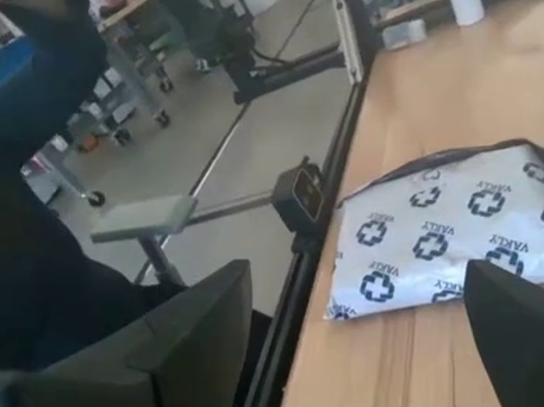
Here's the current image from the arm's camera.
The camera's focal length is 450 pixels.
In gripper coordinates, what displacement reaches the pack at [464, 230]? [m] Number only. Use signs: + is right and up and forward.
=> 0.085, -0.064, 0.180
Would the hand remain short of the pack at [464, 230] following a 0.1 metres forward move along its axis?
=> Yes
